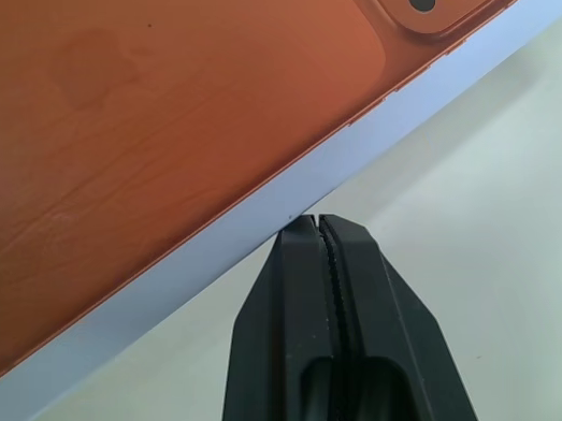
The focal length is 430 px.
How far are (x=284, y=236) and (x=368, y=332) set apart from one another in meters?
0.03

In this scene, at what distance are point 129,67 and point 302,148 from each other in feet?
0.15

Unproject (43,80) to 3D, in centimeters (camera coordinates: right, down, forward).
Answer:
(-5.4, -3.0, 9.4)

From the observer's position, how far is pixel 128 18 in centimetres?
9.8

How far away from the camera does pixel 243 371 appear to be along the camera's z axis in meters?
0.06

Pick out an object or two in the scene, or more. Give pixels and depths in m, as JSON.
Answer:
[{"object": "lid", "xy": [135, 104], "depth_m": 0.096}]

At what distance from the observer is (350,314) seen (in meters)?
0.07

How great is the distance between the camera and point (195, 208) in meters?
0.10

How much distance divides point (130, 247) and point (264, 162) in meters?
0.04

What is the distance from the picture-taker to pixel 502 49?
0.10m

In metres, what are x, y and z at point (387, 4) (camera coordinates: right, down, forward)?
(0.027, -0.052, 0.106)

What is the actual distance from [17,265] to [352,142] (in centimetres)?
7.7

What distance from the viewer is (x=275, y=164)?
0.10 m

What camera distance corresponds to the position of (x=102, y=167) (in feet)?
0.31

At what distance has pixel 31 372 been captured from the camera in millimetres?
82
